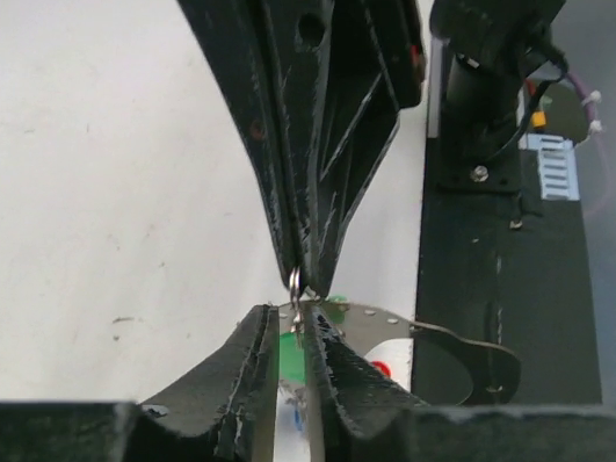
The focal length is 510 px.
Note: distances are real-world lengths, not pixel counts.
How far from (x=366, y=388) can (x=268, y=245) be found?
35.5 centimetres

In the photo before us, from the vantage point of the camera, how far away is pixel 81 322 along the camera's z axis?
41.8cm

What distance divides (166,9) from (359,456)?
67.0 centimetres

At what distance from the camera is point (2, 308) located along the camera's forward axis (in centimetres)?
43.4

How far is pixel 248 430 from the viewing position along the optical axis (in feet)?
0.247

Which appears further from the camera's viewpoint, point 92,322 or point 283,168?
point 92,322

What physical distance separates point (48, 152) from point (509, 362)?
477 mm

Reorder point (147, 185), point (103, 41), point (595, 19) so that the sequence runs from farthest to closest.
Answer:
point (103, 41), point (595, 19), point (147, 185)

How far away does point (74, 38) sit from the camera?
0.614 m

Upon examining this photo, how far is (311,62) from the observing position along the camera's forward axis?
0.148 meters

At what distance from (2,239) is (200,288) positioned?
21.0cm

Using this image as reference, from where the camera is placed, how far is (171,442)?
42 millimetres

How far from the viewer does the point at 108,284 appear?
433 millimetres

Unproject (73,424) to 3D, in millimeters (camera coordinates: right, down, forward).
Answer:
(-16, 13, 32)

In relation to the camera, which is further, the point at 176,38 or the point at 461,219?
the point at 176,38

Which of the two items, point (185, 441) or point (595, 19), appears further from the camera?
point (595, 19)

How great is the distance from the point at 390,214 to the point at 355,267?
5.9 centimetres

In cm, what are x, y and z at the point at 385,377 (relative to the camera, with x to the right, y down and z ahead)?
(1.4, 2.6, 9.0)

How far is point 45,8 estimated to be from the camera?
648 millimetres

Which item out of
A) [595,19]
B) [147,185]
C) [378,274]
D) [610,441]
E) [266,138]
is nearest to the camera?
[610,441]

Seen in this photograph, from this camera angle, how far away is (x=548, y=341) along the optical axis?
369 mm

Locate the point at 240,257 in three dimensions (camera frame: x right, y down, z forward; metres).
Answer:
(-0.058, 0.023, 0.433)

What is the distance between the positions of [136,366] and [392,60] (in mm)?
317
